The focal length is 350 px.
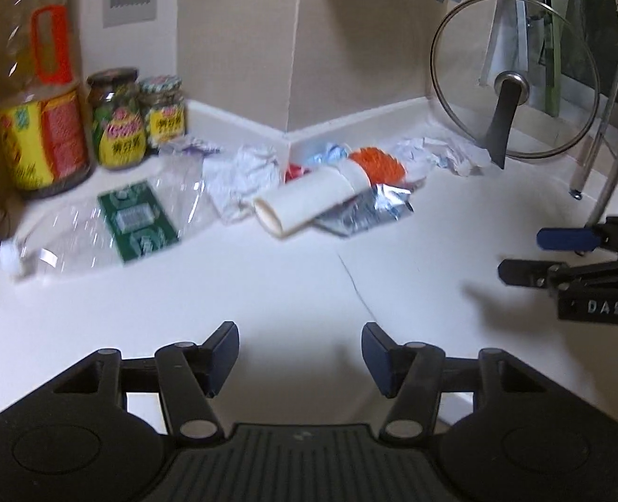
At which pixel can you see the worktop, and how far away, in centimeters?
(291, 284), 27.9 centimeters

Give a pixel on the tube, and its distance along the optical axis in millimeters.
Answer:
(304, 203), 309 millimeters

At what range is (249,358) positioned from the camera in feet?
0.73

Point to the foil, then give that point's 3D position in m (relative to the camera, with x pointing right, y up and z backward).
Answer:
(364,210), at (0.053, 0.039, -0.333)

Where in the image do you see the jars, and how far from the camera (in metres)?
(141,117), 0.388 metres

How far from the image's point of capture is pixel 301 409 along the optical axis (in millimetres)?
198

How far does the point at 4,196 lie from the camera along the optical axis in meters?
0.29

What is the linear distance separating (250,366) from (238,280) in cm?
8.0

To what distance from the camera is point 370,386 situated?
8.48 inches

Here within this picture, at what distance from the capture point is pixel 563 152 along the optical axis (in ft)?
1.78

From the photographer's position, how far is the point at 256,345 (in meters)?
0.23

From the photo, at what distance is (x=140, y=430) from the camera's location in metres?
0.06

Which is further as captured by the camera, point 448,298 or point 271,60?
point 271,60

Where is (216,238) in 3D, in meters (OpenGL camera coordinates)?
(-0.083, 0.011, -0.310)

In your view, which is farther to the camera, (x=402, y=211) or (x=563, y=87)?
(x=563, y=87)

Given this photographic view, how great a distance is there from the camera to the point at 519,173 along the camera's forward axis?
55.2 centimetres

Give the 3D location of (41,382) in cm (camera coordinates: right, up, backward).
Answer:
(-18.0, -9.1, -17.4)

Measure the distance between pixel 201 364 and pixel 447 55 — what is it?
0.74 m

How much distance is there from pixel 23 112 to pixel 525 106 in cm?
81.0

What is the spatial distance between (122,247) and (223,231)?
3.76 inches

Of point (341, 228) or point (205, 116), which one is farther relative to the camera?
point (205, 116)
